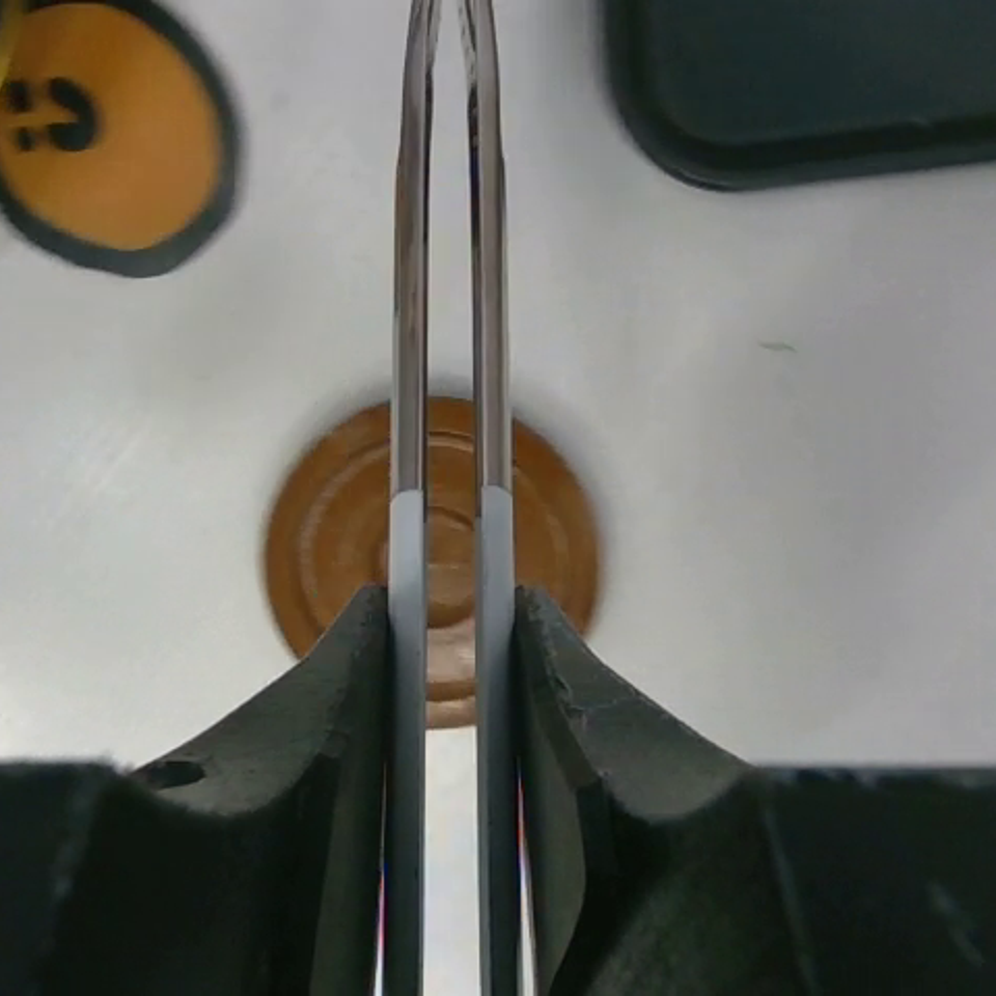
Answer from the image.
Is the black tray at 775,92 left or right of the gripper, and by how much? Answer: It comes to 9.1 cm right.
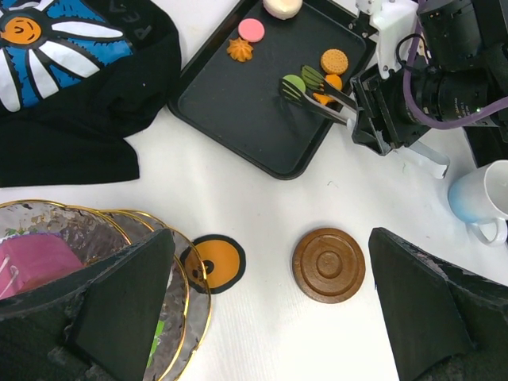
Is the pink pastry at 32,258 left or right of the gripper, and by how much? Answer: It comes to 14.5 cm left.
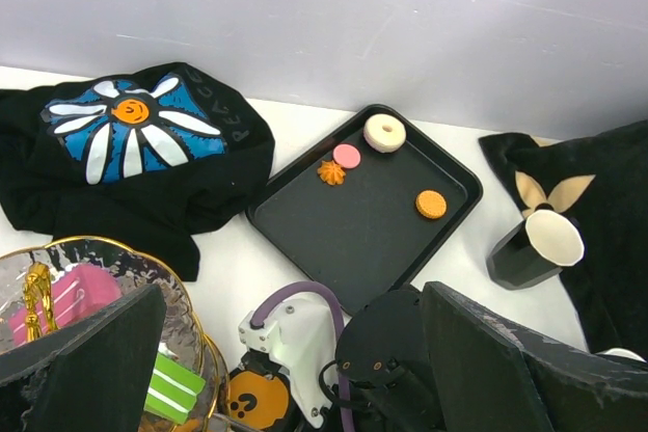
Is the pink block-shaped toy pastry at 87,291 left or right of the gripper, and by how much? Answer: It comes to 12.3 cm left.
